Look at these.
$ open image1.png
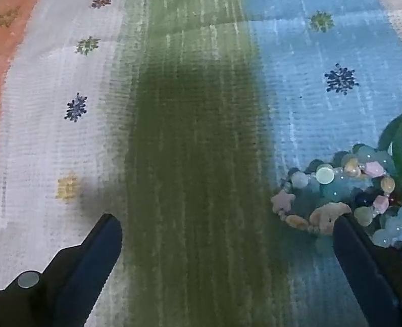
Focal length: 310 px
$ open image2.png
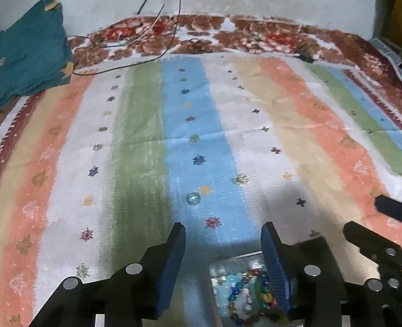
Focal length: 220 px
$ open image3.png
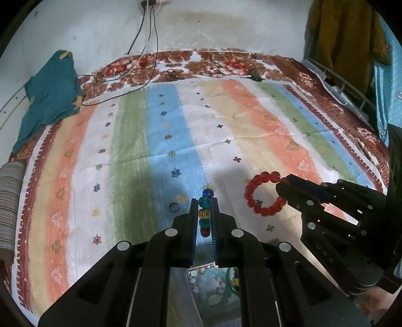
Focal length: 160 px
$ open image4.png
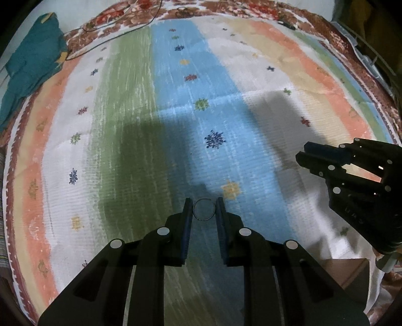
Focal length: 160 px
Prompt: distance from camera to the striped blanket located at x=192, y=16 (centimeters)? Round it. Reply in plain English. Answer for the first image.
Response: 23 cm or so.

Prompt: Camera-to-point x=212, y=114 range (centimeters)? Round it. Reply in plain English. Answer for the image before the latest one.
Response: I'd say 46 cm.

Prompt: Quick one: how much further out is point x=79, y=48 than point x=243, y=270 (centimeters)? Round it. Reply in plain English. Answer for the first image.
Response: Point x=79, y=48 is 8 cm farther back.

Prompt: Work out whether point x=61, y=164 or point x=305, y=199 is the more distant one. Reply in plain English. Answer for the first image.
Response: My answer is point x=61, y=164.

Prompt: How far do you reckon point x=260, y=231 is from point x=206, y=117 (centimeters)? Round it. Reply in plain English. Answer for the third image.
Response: About 34 cm.

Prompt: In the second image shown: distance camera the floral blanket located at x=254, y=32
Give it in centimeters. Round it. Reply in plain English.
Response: Maybe 79 cm.

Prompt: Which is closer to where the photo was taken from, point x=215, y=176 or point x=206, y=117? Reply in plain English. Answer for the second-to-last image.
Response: Should be point x=215, y=176.

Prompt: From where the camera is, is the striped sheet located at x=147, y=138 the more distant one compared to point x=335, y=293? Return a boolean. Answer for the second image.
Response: true

